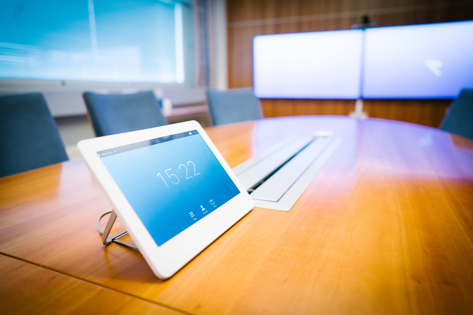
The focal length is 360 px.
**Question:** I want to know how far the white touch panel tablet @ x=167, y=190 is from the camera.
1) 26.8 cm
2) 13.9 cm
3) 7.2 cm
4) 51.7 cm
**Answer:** 4) 51.7 cm

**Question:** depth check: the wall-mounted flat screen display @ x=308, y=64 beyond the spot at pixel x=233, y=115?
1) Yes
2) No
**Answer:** 1) Yes

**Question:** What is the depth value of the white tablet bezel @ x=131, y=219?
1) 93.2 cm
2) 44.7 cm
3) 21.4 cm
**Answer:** 2) 44.7 cm

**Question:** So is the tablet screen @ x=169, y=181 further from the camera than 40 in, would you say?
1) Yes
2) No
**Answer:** 2) No

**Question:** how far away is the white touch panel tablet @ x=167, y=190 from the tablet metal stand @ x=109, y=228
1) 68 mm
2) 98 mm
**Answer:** 2) 98 mm

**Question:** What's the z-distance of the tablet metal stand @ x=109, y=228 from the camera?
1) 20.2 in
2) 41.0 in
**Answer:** 1) 20.2 in

